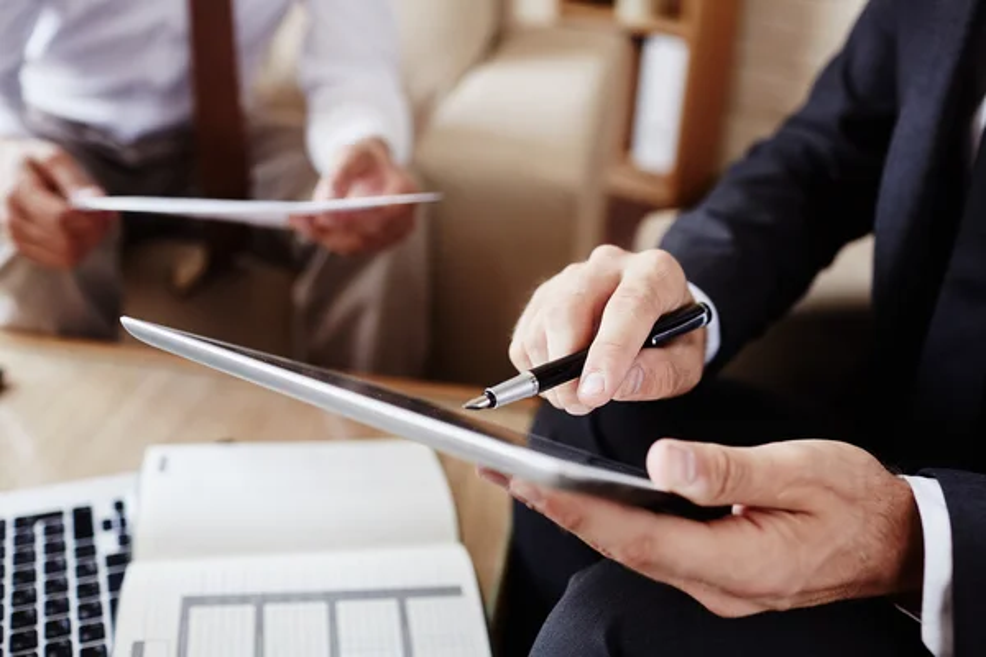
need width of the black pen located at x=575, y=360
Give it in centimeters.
1.3 centimeters
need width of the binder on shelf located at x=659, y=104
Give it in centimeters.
6.2 centimeters
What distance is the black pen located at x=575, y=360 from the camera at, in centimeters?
80.6 centimeters from the camera.
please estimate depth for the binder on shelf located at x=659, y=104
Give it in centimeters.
216.1 centimeters from the camera.
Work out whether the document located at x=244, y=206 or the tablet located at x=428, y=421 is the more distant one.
Probably the document.
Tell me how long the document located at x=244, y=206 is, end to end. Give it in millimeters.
It comes to about 233 millimeters.
